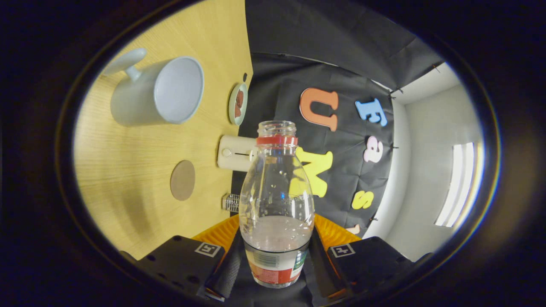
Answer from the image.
> depth of the cream box at (236, 152)
I need it in cm. Roughly is fine. Say it as you would aloud.
forty-five centimetres
> What's the distance from my viewpoint to the round brown coaster at (183, 180) (cm)? Roughly is fine. Say it as you would aloud.
twenty-five centimetres
> The bottle at (276, 204) — depth (cm)? Roughly is fine. Say it as you would aloud.
nine centimetres
